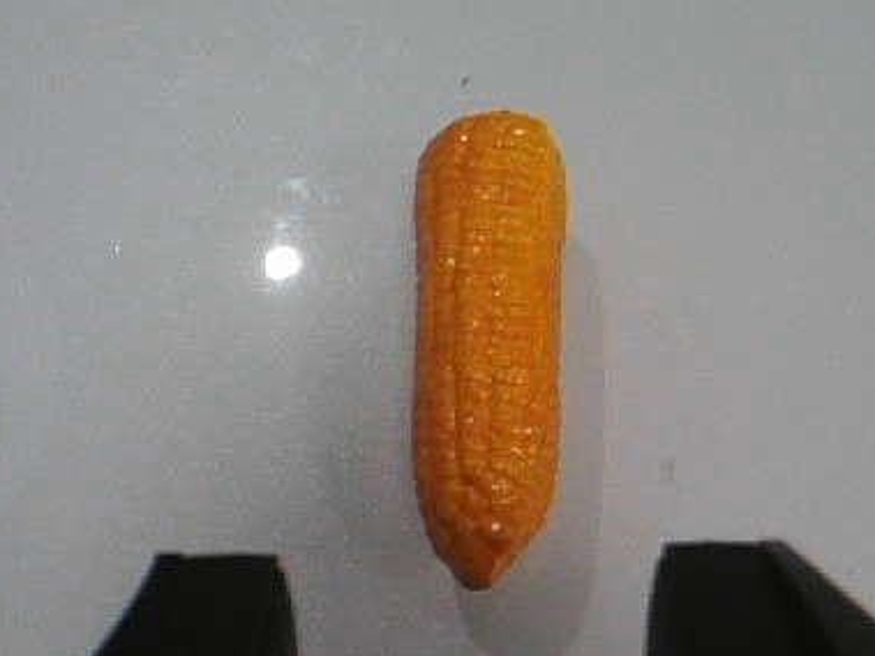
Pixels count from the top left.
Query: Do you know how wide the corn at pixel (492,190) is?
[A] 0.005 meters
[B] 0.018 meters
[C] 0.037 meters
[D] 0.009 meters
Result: [C] 0.037 meters
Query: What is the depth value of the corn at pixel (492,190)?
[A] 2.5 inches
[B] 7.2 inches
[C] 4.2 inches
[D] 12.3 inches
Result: [D] 12.3 inches
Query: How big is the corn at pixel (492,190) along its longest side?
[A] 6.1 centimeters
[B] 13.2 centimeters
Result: [B] 13.2 centimeters
